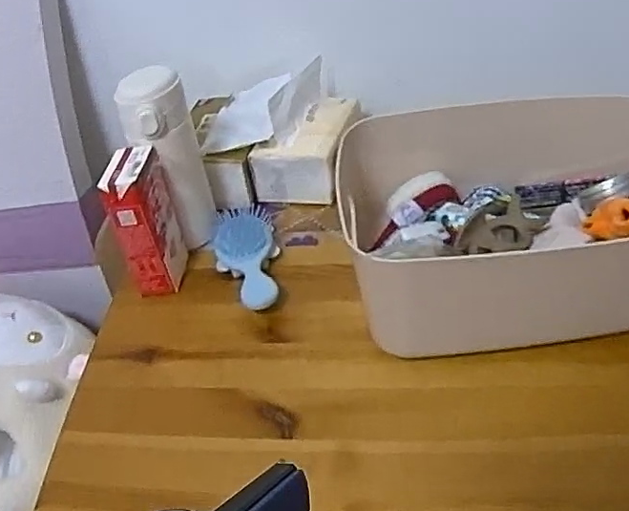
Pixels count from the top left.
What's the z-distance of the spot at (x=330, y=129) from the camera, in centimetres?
approximately 71.6 centimetres
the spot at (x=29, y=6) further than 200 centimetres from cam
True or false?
false
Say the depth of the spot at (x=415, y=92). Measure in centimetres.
approximately 77.6 centimetres
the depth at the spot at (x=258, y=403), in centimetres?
approximately 55.6 centimetres
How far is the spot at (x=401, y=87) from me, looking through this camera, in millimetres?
approximately 776 millimetres
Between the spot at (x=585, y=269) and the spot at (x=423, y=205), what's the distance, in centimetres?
approximately 18.6 centimetres
